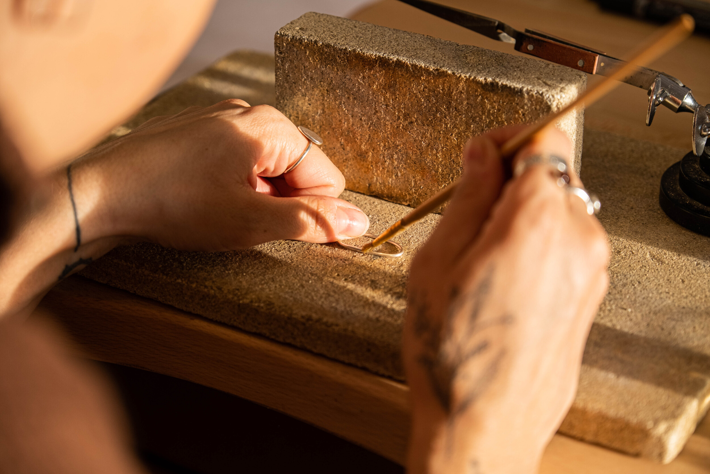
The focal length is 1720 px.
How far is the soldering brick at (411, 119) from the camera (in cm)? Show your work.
Edge pixels: (278, 29), (578, 94)
Actual size ≈ 21.5 cm
Apparent size = √((578 - 278)² + (94 - 29)²) = 307 px
Depth = focal length · actual size / apparent size = 1720 · 21.5 / 307 = 120.5 cm
